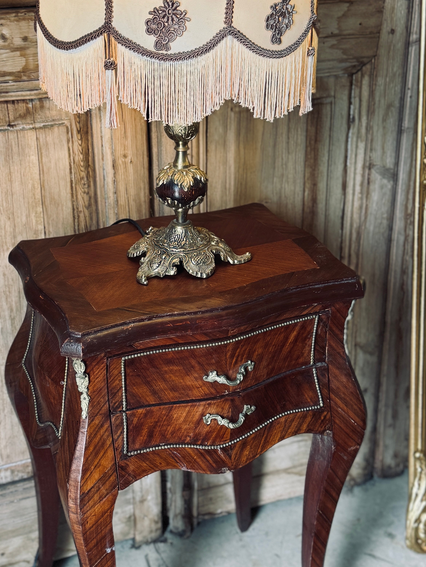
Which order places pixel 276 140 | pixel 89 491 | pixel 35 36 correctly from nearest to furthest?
1. pixel 89 491
2. pixel 35 36
3. pixel 276 140

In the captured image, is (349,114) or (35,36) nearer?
(35,36)

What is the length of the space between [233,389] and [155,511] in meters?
0.77

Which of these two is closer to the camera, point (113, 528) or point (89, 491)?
point (89, 491)

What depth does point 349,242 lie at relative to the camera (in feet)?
6.65

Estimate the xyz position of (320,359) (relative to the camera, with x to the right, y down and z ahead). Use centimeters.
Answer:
(20, 14, 150)

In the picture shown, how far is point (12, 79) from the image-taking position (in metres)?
1.57

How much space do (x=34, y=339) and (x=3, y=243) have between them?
255 millimetres

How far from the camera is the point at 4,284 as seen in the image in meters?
1.72

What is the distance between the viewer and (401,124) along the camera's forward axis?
196cm

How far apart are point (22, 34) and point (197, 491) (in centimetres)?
121

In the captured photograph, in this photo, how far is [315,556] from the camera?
169cm

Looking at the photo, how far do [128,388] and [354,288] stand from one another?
442 mm

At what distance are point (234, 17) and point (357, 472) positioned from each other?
1483 millimetres

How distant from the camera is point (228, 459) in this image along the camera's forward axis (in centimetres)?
142

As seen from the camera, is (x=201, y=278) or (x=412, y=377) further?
(x=412, y=377)

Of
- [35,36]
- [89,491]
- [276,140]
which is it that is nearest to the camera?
[89,491]

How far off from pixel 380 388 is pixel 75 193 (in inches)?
39.8

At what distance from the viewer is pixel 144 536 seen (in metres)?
2.04

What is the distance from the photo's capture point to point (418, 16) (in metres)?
1.87

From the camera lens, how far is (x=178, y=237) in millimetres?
1422

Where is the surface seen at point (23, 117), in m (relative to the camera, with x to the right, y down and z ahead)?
(-0.39, -0.35, 1.62)

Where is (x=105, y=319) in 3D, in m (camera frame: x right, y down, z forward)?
(-0.17, 0.06, 1.25)
